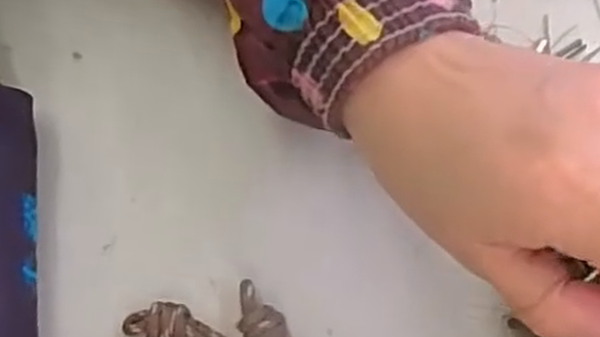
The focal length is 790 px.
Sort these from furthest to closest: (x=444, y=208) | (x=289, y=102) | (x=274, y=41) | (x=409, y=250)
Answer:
(x=409, y=250) → (x=289, y=102) → (x=274, y=41) → (x=444, y=208)

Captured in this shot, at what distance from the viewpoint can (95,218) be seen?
1.073 feet

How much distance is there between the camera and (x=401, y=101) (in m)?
0.240

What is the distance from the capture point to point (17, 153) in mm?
294

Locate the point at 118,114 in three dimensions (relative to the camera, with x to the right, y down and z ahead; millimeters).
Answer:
(-79, -23, 343)

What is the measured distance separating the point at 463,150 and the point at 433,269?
10.9 centimetres

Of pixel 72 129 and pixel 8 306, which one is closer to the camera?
pixel 8 306

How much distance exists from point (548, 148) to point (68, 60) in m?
0.222

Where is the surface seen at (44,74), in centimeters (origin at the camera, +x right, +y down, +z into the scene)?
(-11.1, -4.1, 34.4)

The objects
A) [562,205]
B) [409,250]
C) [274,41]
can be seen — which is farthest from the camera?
[409,250]

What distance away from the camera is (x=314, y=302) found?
31.6 centimetres

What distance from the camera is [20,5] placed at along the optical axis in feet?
1.149

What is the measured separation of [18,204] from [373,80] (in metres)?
0.140

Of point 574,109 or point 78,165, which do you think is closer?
point 574,109

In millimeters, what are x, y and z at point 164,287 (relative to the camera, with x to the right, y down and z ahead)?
(-55, 48, 317)

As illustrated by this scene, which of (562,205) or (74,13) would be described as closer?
(562,205)

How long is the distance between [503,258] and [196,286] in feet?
0.449

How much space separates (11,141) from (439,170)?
16.0 cm

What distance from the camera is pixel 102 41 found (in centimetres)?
35.0

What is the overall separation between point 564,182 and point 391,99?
0.063m

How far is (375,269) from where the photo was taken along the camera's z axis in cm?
32.1

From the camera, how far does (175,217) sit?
0.330m

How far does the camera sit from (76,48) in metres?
0.349
